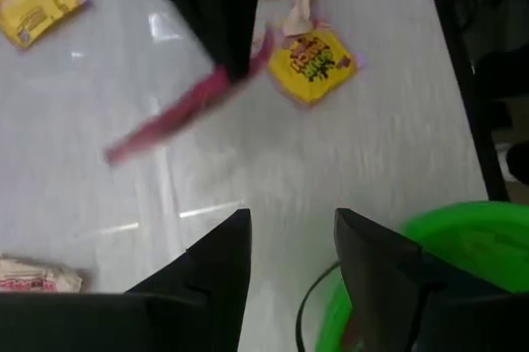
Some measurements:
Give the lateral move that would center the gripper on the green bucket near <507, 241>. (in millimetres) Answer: Probably 127 millimetres right.
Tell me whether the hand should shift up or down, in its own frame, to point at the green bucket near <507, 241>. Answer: You'd move down.
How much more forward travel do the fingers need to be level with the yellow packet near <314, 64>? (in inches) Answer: It's 8.1 inches.
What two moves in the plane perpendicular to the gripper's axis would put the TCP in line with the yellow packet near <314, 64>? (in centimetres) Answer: Go 3.3 centimetres right and 4.5 centimetres up.
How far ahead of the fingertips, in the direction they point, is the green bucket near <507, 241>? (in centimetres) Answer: 6.4 centimetres forward.
